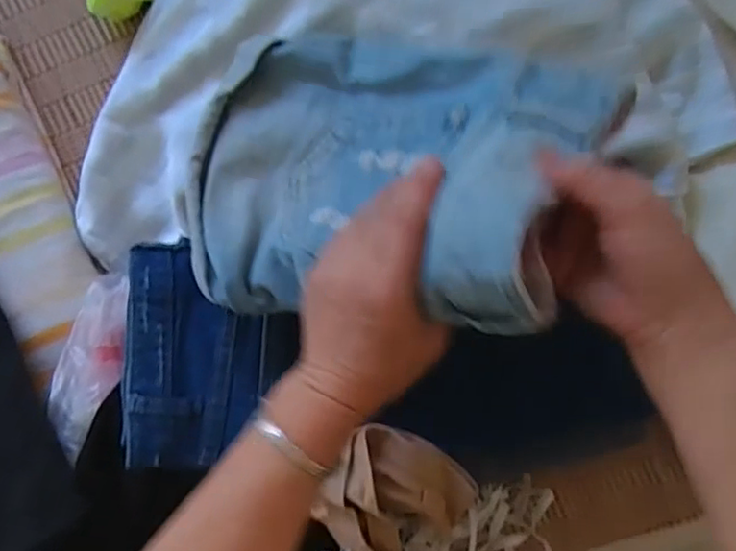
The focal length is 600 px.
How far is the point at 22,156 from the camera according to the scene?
510 millimetres

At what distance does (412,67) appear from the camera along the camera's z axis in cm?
39.3

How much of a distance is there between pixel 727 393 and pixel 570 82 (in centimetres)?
17.5

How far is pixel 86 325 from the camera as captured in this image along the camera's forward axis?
0.473 meters

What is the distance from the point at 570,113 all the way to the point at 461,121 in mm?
66

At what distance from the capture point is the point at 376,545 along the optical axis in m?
0.425

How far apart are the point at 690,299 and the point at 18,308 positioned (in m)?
0.492

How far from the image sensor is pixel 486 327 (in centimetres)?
30.1

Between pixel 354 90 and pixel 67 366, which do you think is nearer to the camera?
pixel 354 90

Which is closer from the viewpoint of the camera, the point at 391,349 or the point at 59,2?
the point at 391,349

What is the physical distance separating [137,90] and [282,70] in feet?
0.494

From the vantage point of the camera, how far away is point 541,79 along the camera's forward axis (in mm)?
335

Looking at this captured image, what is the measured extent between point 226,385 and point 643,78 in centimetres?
39.9

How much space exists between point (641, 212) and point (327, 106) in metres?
0.232

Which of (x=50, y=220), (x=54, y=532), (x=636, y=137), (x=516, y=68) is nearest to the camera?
(x=516, y=68)

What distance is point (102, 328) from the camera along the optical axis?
1.548ft

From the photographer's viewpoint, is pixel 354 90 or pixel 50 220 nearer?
pixel 354 90

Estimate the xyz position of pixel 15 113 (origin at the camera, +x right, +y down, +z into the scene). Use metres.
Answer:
(-0.298, -0.137, 0.509)

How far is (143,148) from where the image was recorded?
511 millimetres

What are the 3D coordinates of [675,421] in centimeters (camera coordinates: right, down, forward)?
(14.8, 7.1, 28.9)

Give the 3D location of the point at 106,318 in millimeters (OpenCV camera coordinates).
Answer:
(-207, 34, 474)

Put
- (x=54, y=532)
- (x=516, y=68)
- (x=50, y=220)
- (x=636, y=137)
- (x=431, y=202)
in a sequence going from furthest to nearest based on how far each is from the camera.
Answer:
1. (x=50, y=220)
2. (x=636, y=137)
3. (x=54, y=532)
4. (x=516, y=68)
5. (x=431, y=202)

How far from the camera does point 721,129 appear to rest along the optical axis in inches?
19.14
